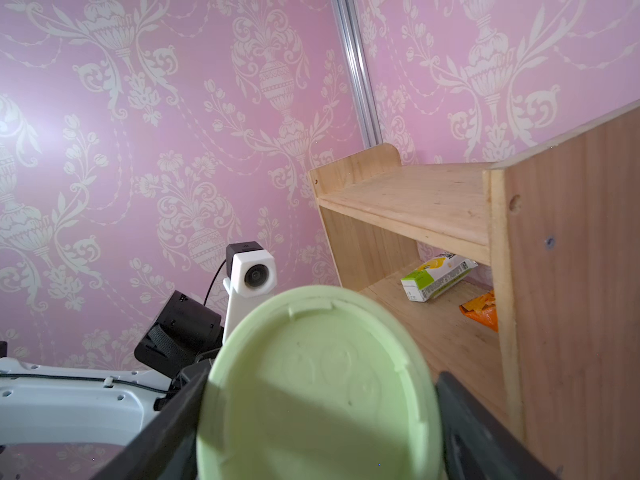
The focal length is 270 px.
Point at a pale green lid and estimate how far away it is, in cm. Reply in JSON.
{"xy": [319, 404], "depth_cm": 9.4}
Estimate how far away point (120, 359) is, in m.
0.614
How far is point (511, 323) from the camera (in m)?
0.186
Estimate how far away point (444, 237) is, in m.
0.220
